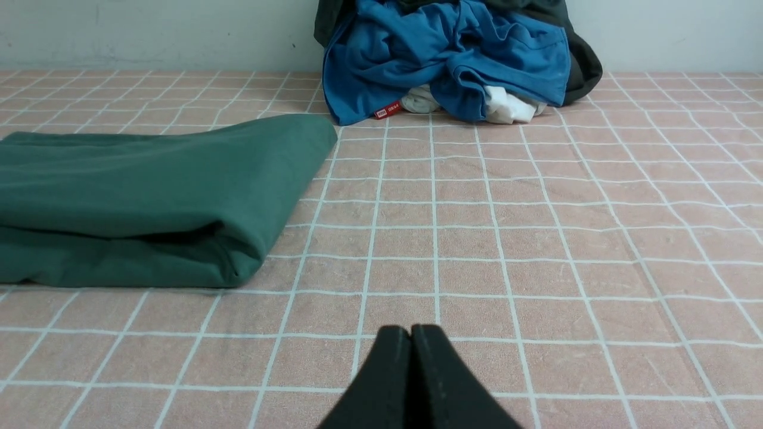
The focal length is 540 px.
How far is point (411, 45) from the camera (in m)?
0.568
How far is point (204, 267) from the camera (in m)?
0.361
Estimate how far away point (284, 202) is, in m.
0.421
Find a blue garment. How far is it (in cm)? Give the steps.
Location: (459, 46)
Edges: (323, 62), (570, 62)
Size in pixels = 570 - 323 = 247 px
Real size: about 27.2 cm
Depth = focal length * real size / size in pixels = 540 * 27.2 / 247 = 59.5 cm
